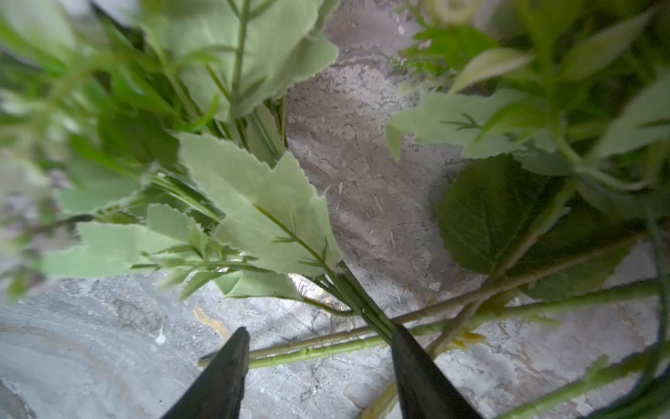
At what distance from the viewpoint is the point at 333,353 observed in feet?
0.498

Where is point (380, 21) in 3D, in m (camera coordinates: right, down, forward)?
(0.030, -0.089, 0.120)

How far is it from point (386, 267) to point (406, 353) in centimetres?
6.4

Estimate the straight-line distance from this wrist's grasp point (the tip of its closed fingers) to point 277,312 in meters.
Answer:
0.067

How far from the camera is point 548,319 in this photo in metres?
0.132

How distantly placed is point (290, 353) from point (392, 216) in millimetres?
107

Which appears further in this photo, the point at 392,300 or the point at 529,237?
the point at 392,300

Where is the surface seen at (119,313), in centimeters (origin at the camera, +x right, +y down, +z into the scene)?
(-14.1, 7.0, 16.3)

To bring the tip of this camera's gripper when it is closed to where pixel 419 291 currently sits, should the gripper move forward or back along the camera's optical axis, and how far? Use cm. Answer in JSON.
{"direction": "forward", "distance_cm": 4.4}

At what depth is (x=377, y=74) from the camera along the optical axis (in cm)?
12.4

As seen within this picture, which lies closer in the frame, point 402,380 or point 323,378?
point 402,380

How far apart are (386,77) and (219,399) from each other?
0.467 ft

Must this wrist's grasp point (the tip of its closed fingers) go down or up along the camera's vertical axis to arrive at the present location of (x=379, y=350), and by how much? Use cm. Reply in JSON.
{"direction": "down", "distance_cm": 3.4}

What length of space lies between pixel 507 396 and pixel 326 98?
0.198 meters

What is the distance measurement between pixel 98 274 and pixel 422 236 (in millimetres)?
150

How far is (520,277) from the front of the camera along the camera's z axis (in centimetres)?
10.3

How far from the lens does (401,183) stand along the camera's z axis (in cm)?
13.0

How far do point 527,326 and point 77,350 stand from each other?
0.995 feet

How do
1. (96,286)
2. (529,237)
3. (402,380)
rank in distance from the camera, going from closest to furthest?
(402,380) < (529,237) < (96,286)

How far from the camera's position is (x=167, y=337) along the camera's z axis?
162mm

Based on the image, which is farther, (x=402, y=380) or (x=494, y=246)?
(x=494, y=246)

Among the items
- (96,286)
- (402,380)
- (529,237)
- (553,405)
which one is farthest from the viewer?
(96,286)

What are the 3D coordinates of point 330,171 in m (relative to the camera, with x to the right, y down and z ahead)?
(0.005, -0.018, 0.133)

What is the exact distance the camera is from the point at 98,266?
3.42 inches

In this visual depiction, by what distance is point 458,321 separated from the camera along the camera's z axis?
115 millimetres

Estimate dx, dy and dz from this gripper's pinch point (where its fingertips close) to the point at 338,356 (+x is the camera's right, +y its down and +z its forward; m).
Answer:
(0.006, 0.040, 0.057)

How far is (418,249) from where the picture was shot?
13.5cm
